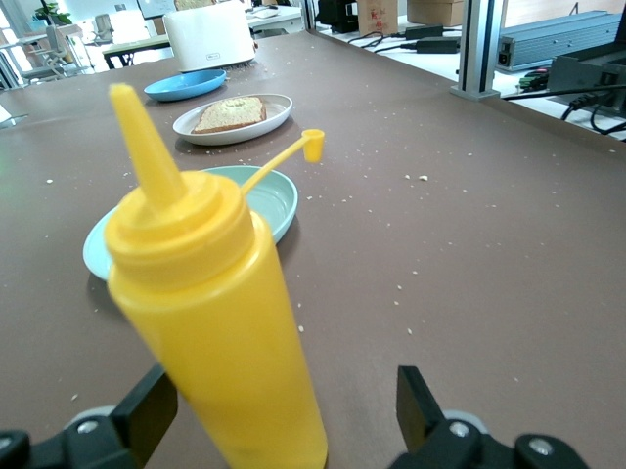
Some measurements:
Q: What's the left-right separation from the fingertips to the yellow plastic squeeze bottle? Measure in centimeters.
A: 1.8 left
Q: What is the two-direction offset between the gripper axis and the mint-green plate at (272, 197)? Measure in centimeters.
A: 3.1 left, then 7.2 up
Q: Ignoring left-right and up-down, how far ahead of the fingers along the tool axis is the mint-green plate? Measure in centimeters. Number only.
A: 23.6
